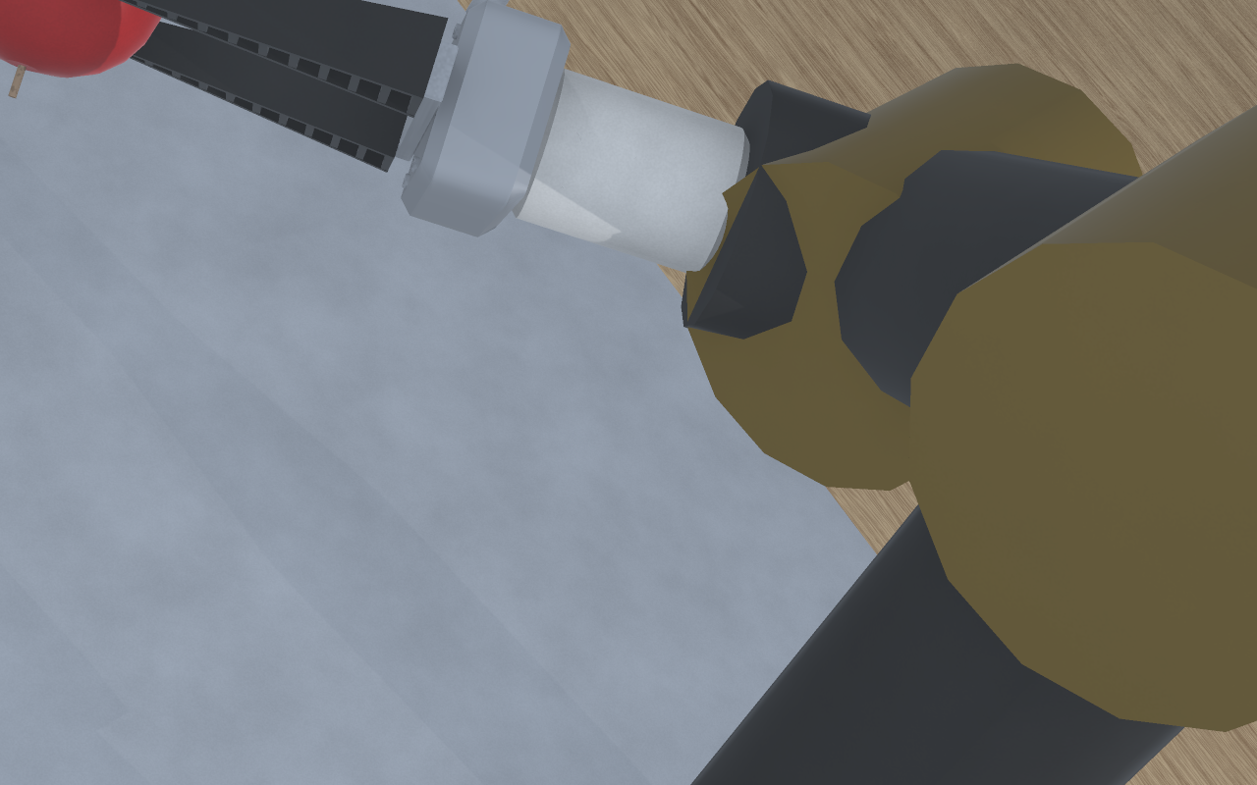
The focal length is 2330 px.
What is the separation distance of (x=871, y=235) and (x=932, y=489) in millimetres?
192

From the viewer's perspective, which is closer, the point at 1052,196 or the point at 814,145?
the point at 1052,196

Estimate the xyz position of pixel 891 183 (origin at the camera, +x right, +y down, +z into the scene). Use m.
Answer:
(0.079, -0.062, 0.697)

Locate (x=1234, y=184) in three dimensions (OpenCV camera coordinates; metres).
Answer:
(0.126, -0.043, 0.485)

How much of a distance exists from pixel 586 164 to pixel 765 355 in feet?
0.277

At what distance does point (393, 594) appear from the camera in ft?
3.263

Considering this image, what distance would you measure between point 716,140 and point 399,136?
11.2cm

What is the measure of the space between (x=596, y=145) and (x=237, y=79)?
0.130 meters

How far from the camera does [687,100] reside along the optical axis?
105.28 inches

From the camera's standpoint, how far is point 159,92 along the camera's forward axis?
3.620ft

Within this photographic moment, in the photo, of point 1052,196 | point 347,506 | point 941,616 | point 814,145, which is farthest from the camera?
point 347,506

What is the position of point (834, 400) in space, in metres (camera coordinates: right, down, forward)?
(0.065, 0.003, 0.735)

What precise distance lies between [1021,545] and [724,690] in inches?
22.09

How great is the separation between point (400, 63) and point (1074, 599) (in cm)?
27.6

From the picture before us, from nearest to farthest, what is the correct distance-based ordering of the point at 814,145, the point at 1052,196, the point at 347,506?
1. the point at 1052,196
2. the point at 814,145
3. the point at 347,506

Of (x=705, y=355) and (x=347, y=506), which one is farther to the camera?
(x=347, y=506)

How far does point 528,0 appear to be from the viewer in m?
2.641

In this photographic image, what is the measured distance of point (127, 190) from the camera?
1.057 m

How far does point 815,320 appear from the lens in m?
0.728

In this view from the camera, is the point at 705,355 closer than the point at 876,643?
No

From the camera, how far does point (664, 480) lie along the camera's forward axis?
3.653 feet

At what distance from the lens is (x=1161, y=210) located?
0.478 meters

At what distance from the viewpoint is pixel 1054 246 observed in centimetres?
47.1
